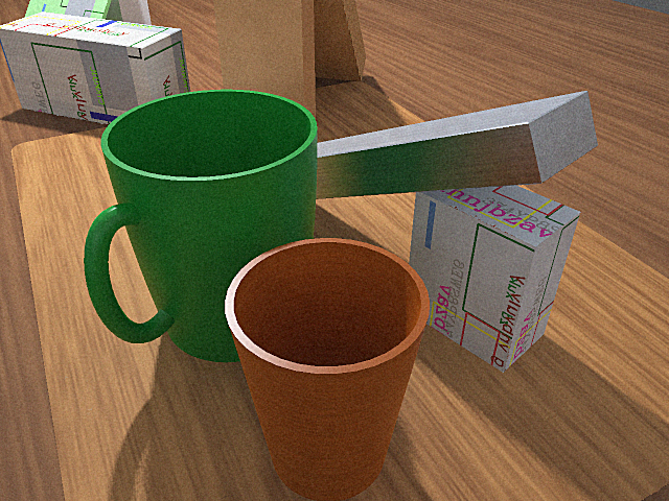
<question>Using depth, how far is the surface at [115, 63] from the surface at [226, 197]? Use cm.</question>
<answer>33cm</answer>
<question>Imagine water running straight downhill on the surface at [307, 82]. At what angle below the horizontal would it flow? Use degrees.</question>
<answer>90°</answer>
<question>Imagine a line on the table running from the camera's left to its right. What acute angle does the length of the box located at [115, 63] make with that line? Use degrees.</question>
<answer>21°</answer>
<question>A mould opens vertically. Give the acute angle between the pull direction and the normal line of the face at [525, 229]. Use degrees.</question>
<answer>0°</answer>
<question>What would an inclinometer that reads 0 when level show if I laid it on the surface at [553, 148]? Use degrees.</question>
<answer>64°</answer>
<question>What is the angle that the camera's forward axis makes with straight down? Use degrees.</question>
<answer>54°</answer>
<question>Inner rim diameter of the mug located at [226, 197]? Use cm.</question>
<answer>9cm</answer>
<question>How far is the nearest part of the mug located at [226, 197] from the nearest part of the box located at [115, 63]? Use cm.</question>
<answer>21cm</answer>
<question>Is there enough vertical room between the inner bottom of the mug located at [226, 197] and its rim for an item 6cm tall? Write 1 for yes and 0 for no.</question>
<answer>1</answer>
